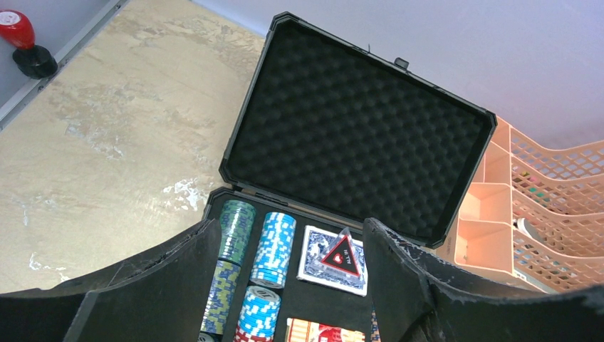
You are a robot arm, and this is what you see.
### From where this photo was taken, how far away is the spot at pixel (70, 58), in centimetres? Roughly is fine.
It's roughly 43 centimetres from the lens.

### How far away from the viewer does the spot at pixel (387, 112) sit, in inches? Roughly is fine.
About 16 inches.

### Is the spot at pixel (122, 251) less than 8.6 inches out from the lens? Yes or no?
no

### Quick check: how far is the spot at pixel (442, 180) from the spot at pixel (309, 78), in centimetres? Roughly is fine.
Straight line: 24 centimetres.

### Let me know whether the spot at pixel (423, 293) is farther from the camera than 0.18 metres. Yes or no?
no

